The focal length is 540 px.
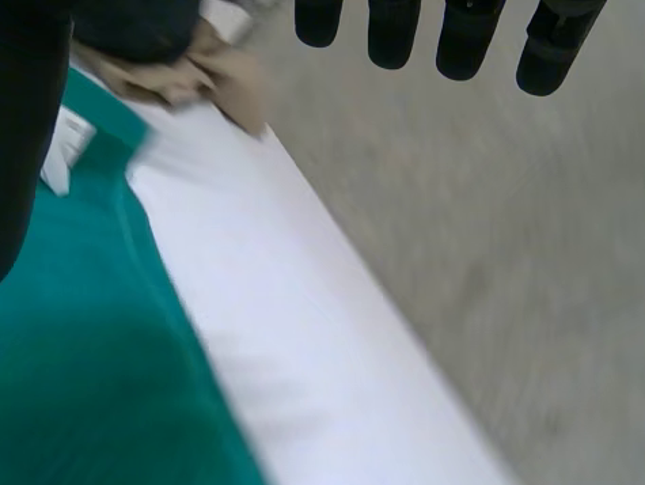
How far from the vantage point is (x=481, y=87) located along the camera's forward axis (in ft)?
2.352

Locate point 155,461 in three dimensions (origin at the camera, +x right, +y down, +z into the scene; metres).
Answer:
(-0.075, 0.099, 0.234)

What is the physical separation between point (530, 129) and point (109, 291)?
0.565m

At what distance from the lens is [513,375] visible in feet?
2.074

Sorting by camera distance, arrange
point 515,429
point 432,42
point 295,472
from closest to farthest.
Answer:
point 295,472, point 515,429, point 432,42

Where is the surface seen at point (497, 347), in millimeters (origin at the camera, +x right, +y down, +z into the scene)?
(209, 125, 648)

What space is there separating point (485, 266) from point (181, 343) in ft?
1.539

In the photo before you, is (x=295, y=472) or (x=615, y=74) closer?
(x=295, y=472)

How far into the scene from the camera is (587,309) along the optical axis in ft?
1.993

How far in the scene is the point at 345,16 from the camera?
0.848 m

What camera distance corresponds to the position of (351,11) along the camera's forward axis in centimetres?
84.7

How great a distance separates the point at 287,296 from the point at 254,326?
0.084 metres

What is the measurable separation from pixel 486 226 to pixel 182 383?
1.635ft

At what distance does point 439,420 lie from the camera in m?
0.558

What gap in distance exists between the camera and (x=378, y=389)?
485 millimetres

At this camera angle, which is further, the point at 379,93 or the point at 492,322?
the point at 379,93

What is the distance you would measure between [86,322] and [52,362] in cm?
3.3

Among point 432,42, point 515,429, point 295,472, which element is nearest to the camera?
point 295,472

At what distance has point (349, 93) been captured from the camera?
82.3 centimetres

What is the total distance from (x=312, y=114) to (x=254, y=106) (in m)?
0.159

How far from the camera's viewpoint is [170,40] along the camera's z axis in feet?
1.645

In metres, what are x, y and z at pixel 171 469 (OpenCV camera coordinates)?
(-0.069, 0.104, 0.238)

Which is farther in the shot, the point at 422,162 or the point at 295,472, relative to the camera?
the point at 422,162
